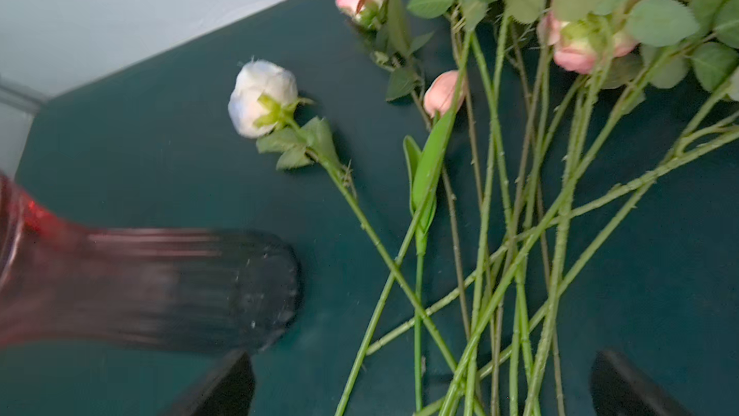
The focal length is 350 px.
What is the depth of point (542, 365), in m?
0.240
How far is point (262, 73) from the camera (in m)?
0.368
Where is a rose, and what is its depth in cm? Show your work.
Position in the image: (261, 77)
Edge pixels: (243, 136), (278, 66)
Size in the image = √((278 − 243)² + (136 − 66)²) = 78 px
Real size ≈ 7.9 cm
Distance from the camera = focal length × real size / size in the image = 350 × 7.9 / 78 = 35.4 cm
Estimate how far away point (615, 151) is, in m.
0.274
